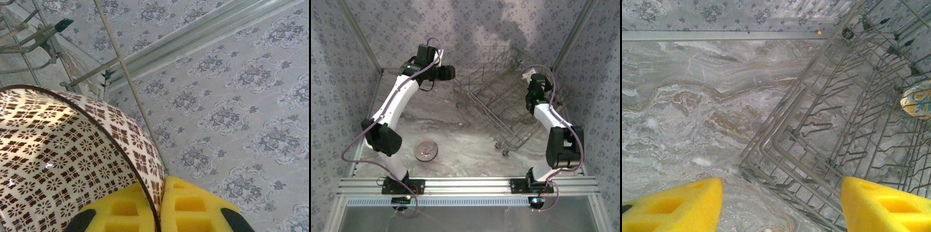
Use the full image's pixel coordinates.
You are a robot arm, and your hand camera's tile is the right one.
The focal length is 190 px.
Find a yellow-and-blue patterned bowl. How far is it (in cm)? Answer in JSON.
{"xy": [917, 99], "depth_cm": 51.7}
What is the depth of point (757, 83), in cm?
42.3
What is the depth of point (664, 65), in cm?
36.6
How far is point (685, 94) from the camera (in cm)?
36.4
